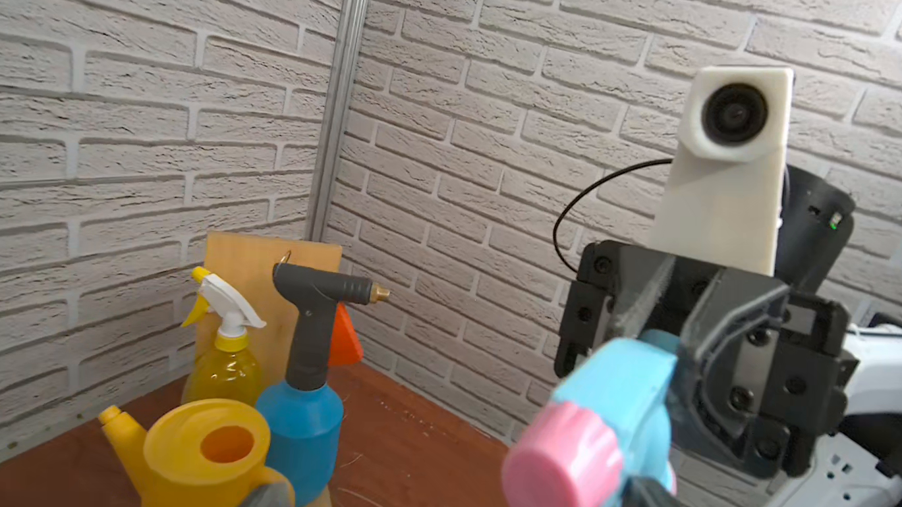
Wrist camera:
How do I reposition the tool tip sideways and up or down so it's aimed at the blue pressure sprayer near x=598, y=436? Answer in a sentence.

It needs 0.026 metres right and 0.020 metres up.

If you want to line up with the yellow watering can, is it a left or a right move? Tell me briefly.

Left for the yellow watering can.

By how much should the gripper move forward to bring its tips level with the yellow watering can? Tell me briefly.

Close to 0.178 metres.

